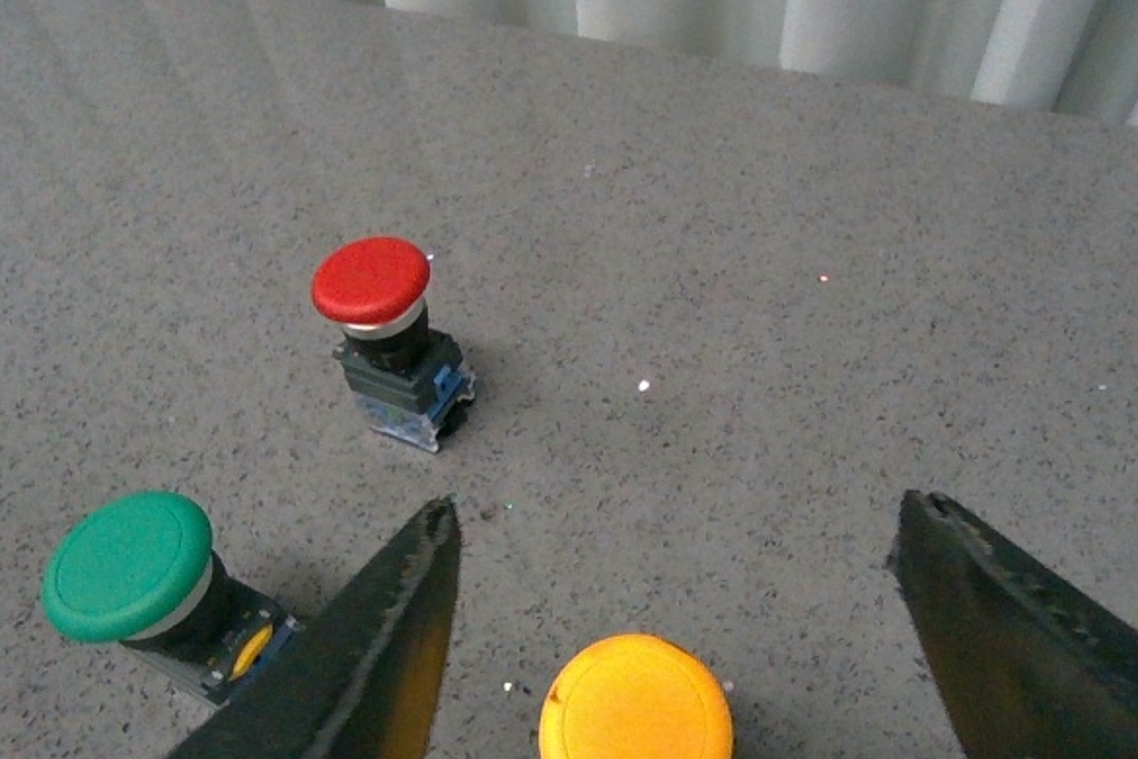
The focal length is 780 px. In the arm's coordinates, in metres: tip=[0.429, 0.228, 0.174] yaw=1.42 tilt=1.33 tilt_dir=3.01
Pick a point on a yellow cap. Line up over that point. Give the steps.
Yellow cap: pixel (639, 722)
Going straight down, the gripper lands at: (660, 722)
Gap right in the image ≈ -0.004 m
Gap up in the image ≈ 0.000 m
Image right, in the arm's axes = (cos(yaw), sin(yaw)) = (cos(1.42), sin(1.42)) = (0.150, 0.989)
Image up, in the arm's axes = (-sin(yaw), cos(yaw)) = (-0.989, 0.150)
Move = gap right × image right + gap up × image up = -0.004 × (0.150, 0.989) + 0.000 × (-0.989, 0.150) = (-0.001, -0.004) m
New position = tip + move = (0.429, 0.228) + (-0.001, -0.004) = (0.428, 0.224) m
Length of the move = √((-0.001)² + (-0.004)²) = 0.004 m
Lined up before moving (within 0.02 m)? 0.004 < 0.02, so yes
